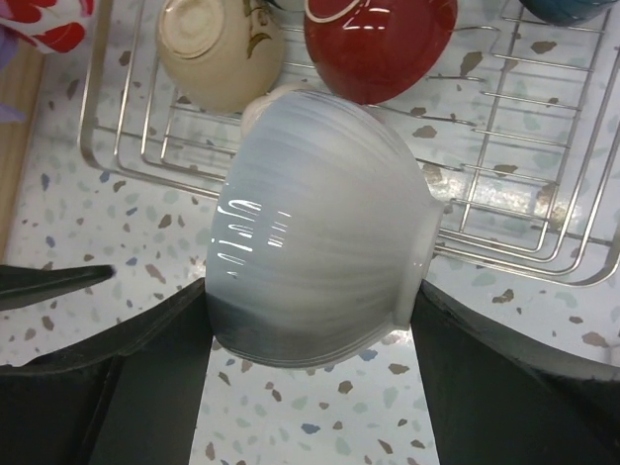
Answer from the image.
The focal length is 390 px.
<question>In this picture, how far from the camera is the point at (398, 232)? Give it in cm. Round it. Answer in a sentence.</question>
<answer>The point at (398, 232) is at a depth of 12 centimetres.</answer>
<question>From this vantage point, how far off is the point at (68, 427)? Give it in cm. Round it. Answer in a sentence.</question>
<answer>The estimated depth of the point at (68, 427) from the camera is 6 centimetres.</answer>
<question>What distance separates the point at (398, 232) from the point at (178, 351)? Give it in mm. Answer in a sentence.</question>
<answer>A string stretched from the point at (398, 232) to the point at (178, 351) would measure 74 millimetres.</answer>
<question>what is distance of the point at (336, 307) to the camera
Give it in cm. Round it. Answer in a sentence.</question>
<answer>The point at (336, 307) appears at a camera distance of 12 centimetres.</answer>
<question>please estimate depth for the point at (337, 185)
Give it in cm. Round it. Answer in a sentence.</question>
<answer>In this image, the depth of the point at (337, 185) is roughly 12 centimetres.</answer>
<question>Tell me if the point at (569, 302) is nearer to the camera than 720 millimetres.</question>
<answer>Yes.</answer>
